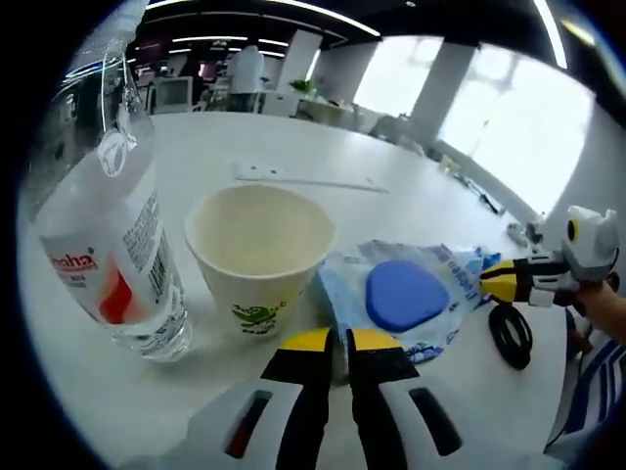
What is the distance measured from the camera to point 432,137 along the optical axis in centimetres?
227.2

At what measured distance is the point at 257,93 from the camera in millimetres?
1930

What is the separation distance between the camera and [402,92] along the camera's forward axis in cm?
261.9

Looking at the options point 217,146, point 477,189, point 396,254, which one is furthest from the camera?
point 477,189

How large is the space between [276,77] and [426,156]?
4378 millimetres

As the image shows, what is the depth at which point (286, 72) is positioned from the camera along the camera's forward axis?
12.305ft

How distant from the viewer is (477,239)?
1.343 ft

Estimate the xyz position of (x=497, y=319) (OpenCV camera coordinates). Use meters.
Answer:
(0.221, 0.105, 0.199)

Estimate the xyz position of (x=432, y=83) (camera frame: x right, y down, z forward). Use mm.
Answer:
(1422, -2248, 2064)

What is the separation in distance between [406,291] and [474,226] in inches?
17.43

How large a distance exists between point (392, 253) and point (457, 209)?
0.438 metres

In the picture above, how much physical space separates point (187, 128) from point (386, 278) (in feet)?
1.953

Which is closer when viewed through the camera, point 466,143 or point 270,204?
point 270,204

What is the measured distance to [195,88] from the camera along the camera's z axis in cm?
131.0

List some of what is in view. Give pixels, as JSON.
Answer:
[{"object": "monitor", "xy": [172, 86]}]

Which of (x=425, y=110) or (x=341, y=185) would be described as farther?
(x=425, y=110)

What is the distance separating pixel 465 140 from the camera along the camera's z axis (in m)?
1.935

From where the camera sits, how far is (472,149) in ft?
6.155
